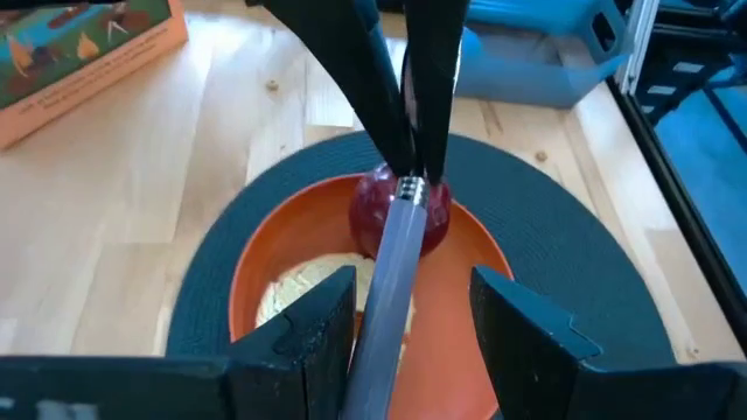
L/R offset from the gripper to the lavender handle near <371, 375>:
1.1 centimetres to the left.
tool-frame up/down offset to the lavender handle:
1.5 centimetres down.
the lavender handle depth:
9.4 centimetres.
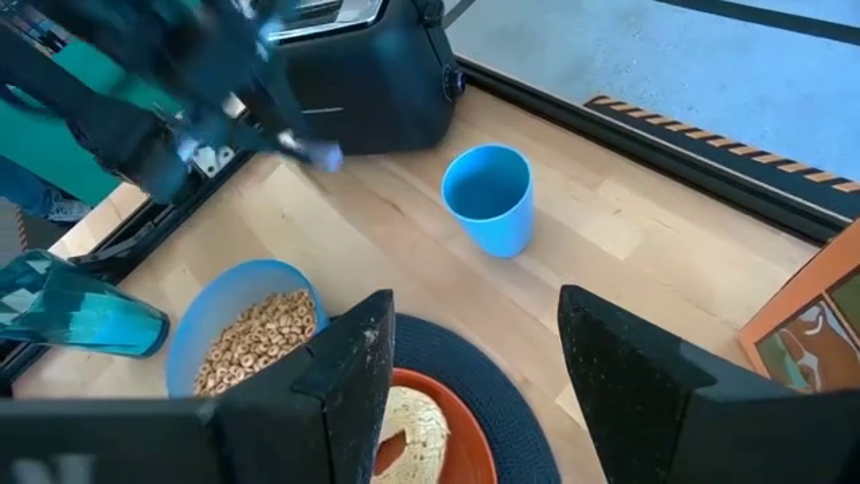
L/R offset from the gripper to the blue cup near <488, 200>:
4.8 centimetres to the right.
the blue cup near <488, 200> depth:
43.5 centimetres.
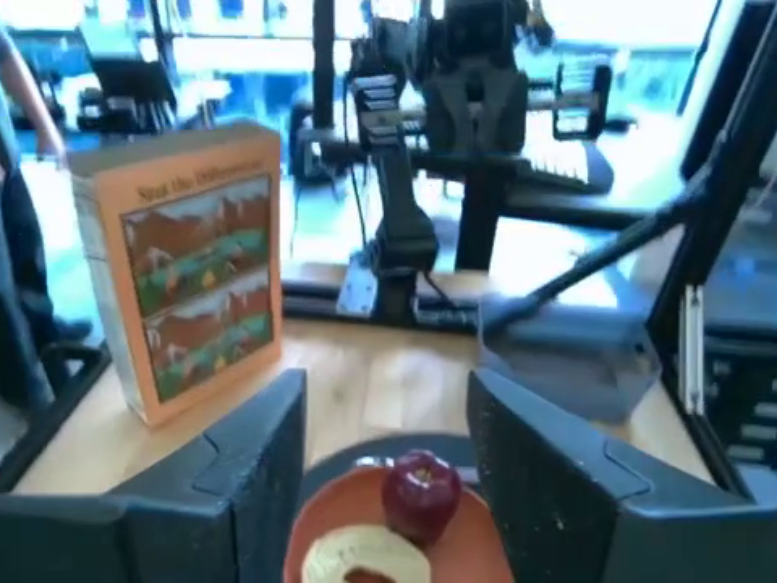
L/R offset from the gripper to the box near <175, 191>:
16.1 centimetres to the left.
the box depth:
48.6 centimetres.
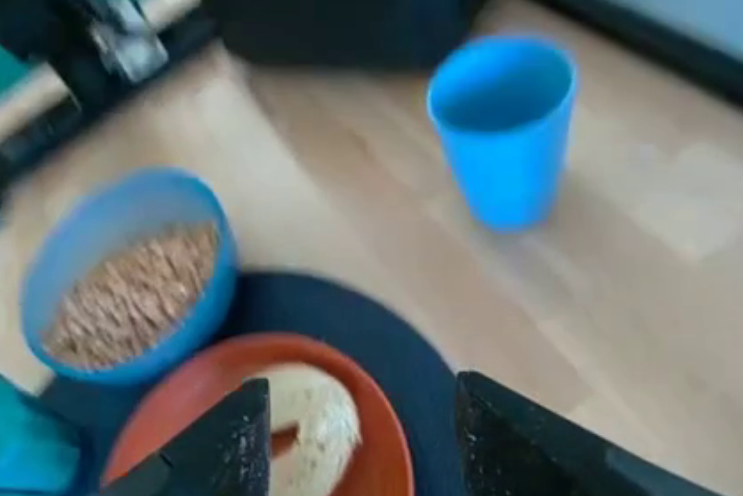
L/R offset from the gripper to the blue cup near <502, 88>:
11.6 centimetres to the right.
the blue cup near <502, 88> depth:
35.5 centimetres.
